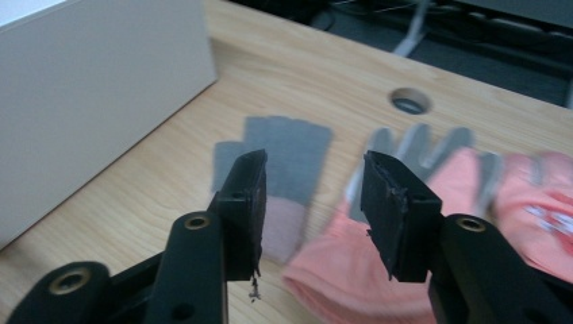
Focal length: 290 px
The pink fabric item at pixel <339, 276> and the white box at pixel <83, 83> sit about 10 in from each other.
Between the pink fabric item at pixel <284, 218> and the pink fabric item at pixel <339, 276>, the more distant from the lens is the pink fabric item at pixel <284, 218>.
